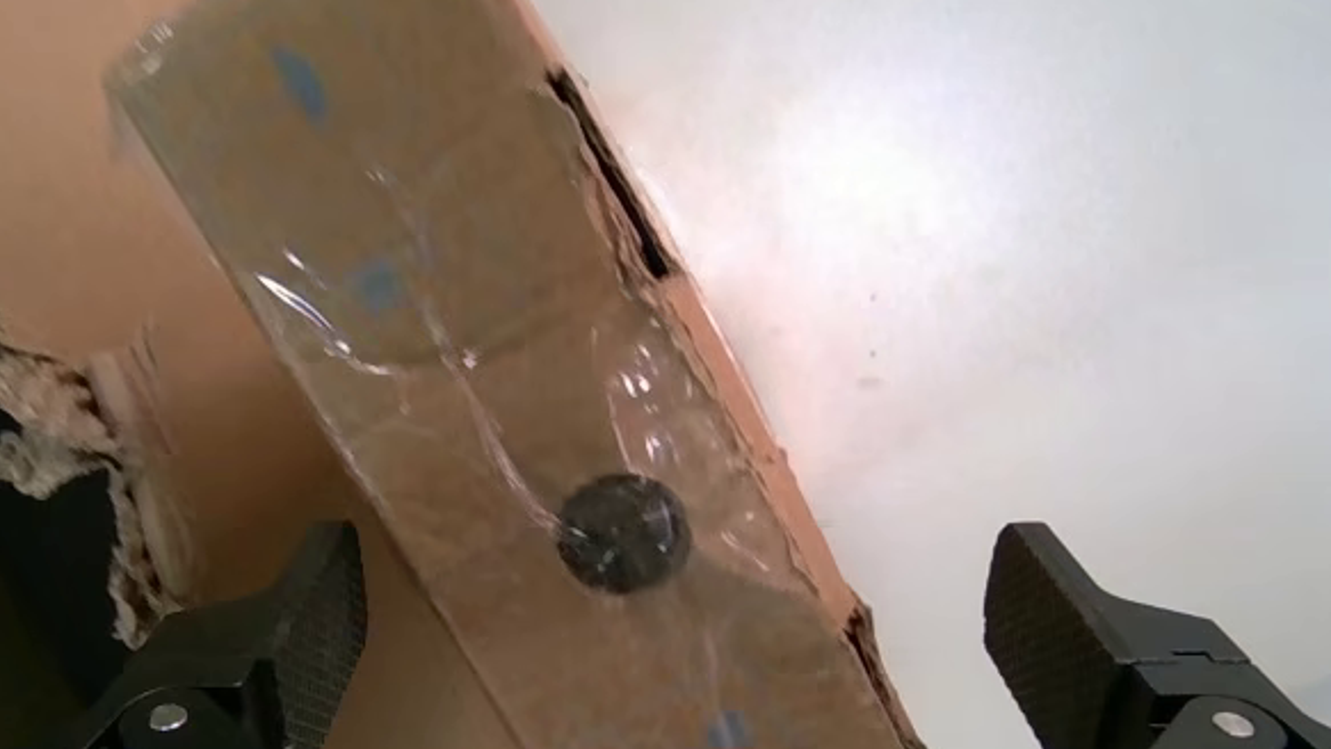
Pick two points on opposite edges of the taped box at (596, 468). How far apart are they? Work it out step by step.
True size ~ 5.5 cm
Edges: (421, 578), (741, 379)
Apparent size = sqrt((741 - 421)**2 + (578 - 379)**2) = 377 px
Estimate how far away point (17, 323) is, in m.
0.19
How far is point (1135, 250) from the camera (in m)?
0.34
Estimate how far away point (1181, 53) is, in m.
0.32
